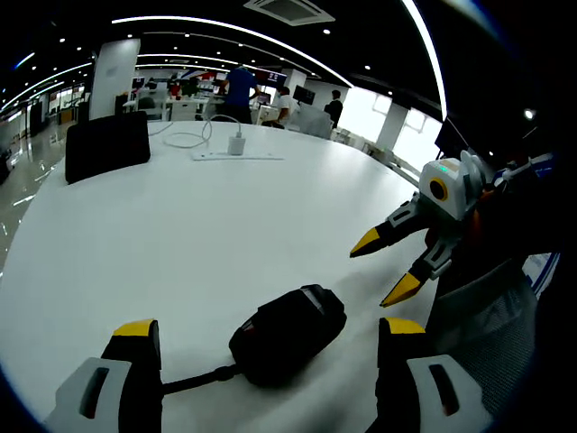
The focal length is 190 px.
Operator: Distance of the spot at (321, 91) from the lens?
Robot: 538.4 centimeters
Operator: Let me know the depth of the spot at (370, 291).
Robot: 24.8 centimeters
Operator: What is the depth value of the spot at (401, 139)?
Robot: 410.1 centimeters
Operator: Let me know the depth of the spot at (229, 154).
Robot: 51.0 centimeters
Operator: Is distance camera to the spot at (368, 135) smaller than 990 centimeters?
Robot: yes
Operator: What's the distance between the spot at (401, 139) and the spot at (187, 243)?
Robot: 581.6 centimeters
